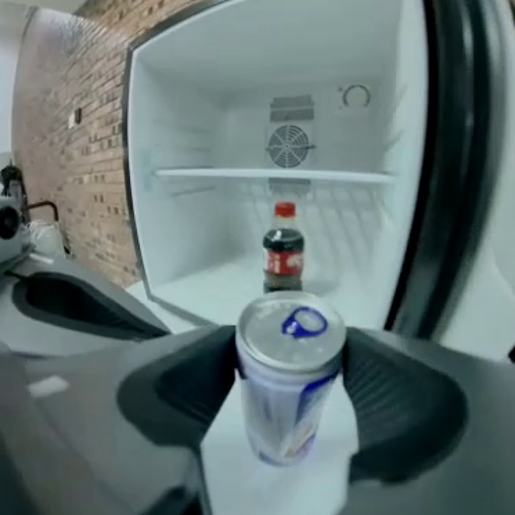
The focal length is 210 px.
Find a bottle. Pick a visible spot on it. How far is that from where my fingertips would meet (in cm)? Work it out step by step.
Where the fingertips would meet: pixel (275, 326), depth ≈ 10.7 cm
Bottle: pixel (283, 242), depth ≈ 27.8 cm
Ahead = object depth − fingertip depth = 27.8 − 10.7 = 17.1 cm
Right of the fingertips ≈ 0.0 cm
Down from the fingertips ≈ -3.4 cm
Total distance = √(ahead² + right² + down²) = √(17.1² + 0.0² + (-3.4)²) = 17.4 cm
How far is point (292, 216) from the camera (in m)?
0.28
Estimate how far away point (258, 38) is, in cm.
22.0
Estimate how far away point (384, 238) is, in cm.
22.7
